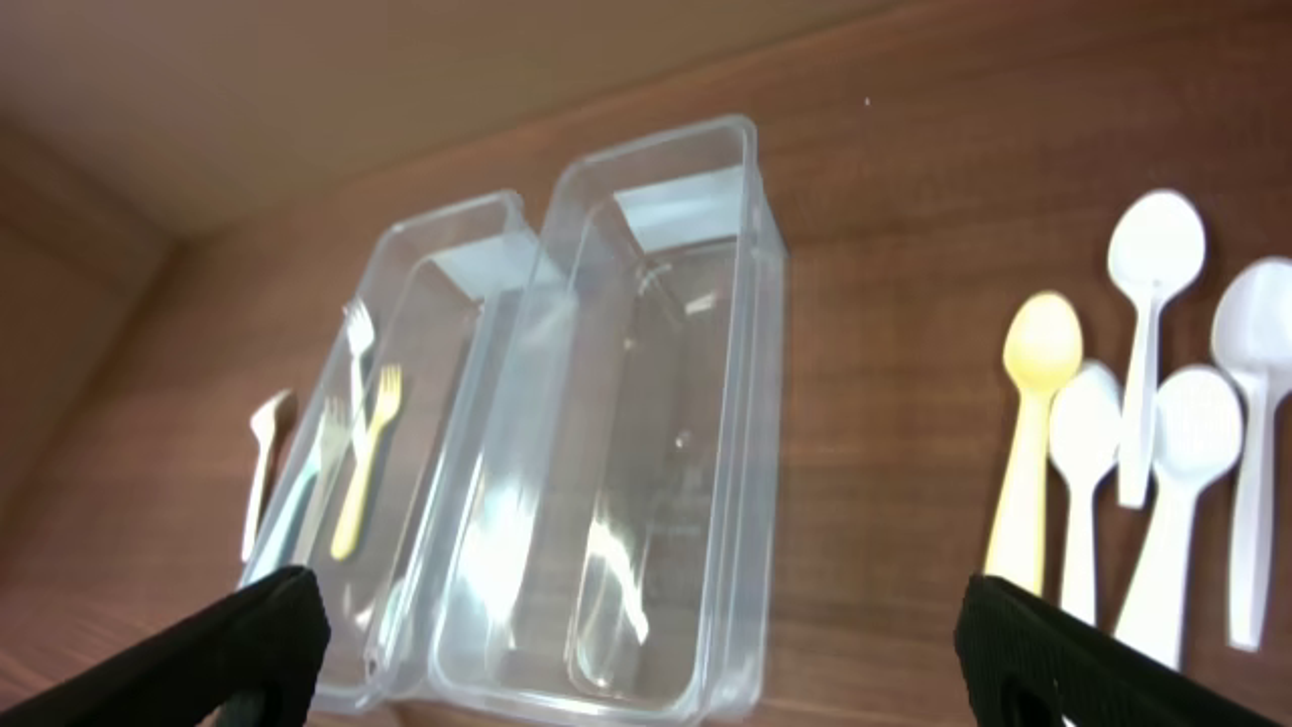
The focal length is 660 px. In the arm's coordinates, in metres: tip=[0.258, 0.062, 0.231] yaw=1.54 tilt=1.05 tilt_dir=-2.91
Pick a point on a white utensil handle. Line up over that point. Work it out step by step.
White utensil handle: at (1254, 503)
Going straight down, the gripper lands at: (873, 719)
Gap right in the picture ≈ 0.161 m
Gap up in the picture ≈ 0.072 m
Picture right, in the arm's axes = (cos(yaw), sin(yaw)) = (cos(1.54), sin(1.54)) = (0.031, 1.000)
Picture up, in the arm's axes = (-sin(yaw), cos(yaw)) = (-1.000, 0.031)
Move = gap right · picture right + gap up · picture up = 0.161 · (0.031, 1.000) + 0.072 · (-1.000, 0.031) = (-0.067, 0.163) m
New position = tip + move = (0.258, 0.062) + (-0.067, 0.163) = (0.191, 0.225) m
Length of the move = √((-0.067)² + 0.163²) = 0.176 m
Lined up before moving (within 0.02 m)? 0.176 ≥ 0.02, so no
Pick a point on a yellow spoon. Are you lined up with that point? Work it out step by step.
Yellow spoon: at (1042, 342)
Going straight down, the gripper lands at: (873, 719)
Gap right in the picture ≈ 0.111 m
Gap up in the picture ≈ 0.160 m
Picture right, in the arm's axes = (cos(yaw), sin(yaw)) = (cos(1.54), sin(1.54)) = (0.031, 1.000)
Picture up, in the arm's axes = (-sin(yaw), cos(yaw)) = (-1.000, 0.031)
Move = gap right · picture right + gap up · picture up = 0.111 · (0.031, 1.000) + 0.160 · (-1.000, 0.031) = (-0.157, 0.116) m
New position = tip + move = (0.258, 0.062) + (-0.157, 0.116) = (0.101, 0.178) m
Length of the move = √((-0.157)² + 0.116²) = 0.195 m
Lined up (within 0.02 m)? 0.195 ≥ 0.02, so no
